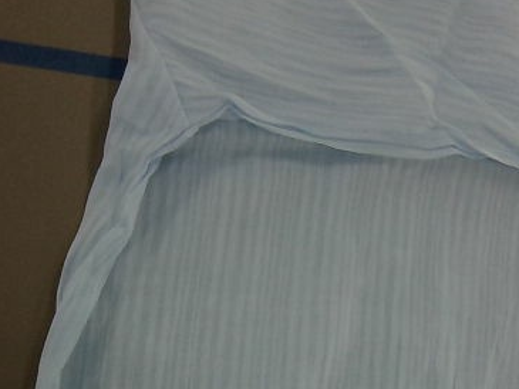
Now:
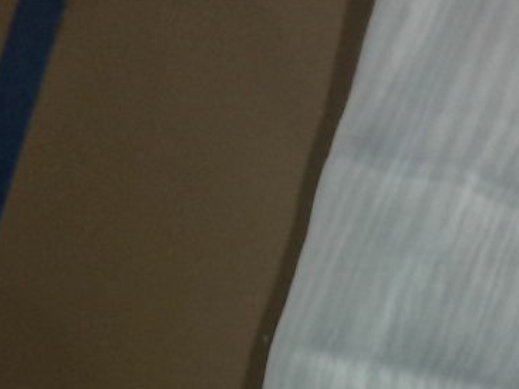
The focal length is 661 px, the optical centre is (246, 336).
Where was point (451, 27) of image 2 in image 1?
out of view
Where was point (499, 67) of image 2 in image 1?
out of view
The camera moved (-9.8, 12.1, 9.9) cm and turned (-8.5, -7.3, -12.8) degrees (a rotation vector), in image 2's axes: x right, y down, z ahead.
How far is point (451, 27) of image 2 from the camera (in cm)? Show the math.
In image 1: out of view, so can't triangulate
Depth ~ 14.9 cm
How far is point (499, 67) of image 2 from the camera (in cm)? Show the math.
In image 1: out of view, so can't triangulate
Depth ~ 15.0 cm
